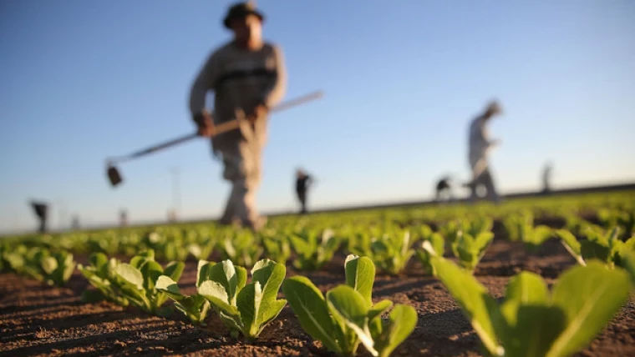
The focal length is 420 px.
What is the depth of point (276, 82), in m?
3.428
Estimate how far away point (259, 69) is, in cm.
340.7
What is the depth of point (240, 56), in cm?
339.7
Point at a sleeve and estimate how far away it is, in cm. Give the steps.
Pixel: (203, 84)
Edges: (192, 114), (215, 53)
Apparent span = √((215 − 192)² + (114 − 53)²) = 65 px
True span ≈ 52.4 cm
Depth = focal length × true span ÷ apparent span = 420 × 52.4 ÷ 65 = 338.6 cm
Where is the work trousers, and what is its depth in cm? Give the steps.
Pixel: (242, 174)
Edges: (240, 221), (246, 128)
Apparent span = √((246 − 240)² + (221 − 128)²) = 93 px
True span ≈ 74.1 cm
Depth = focal length × true span ÷ apparent span = 420 × 74.1 ÷ 93 = 334.6 cm
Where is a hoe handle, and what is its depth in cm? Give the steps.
Pixel: (218, 129)
Edges: (109, 163), (322, 93)
Apparent span = √((322 − 109)² + (163 − 93)²) = 224 px
True span ≈ 172.6 cm
Depth = focal length × true span ÷ apparent span = 420 × 172.6 ÷ 224 = 323.6 cm
